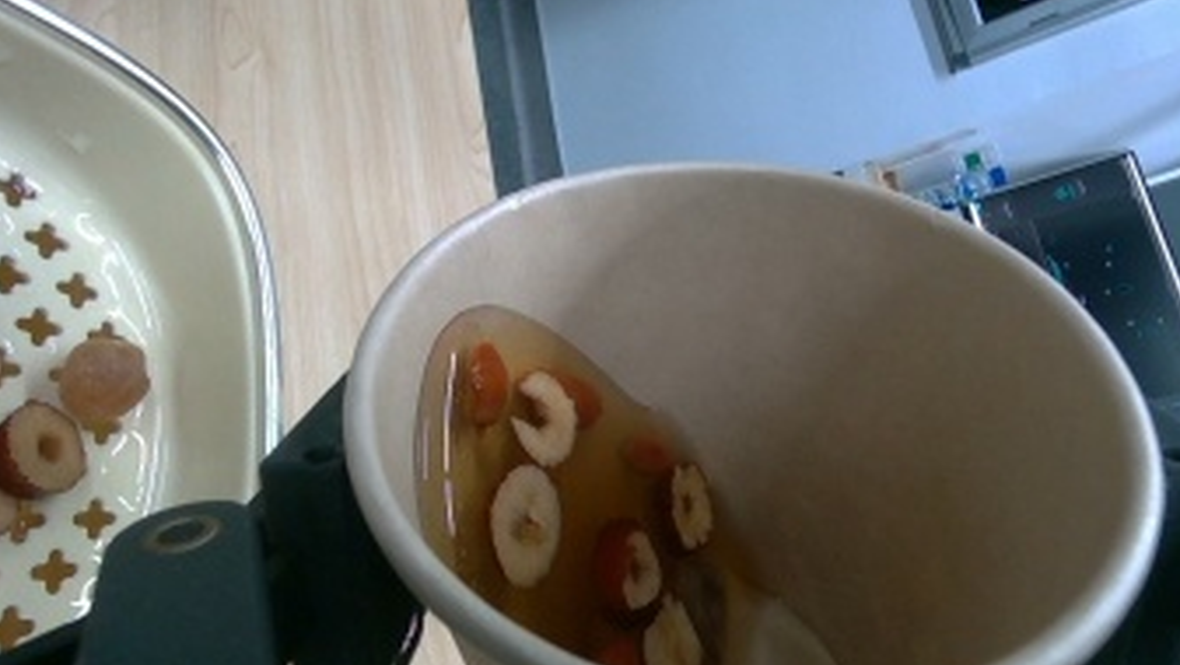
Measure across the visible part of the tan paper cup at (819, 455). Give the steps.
Real size ≈ 7.0 cm
Edge pixels: (351, 455), (1153, 455)
Size in the image = 1153 - 351 = 802 px
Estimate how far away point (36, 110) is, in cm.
14.9
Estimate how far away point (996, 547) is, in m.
0.085
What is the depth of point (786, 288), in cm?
11.3
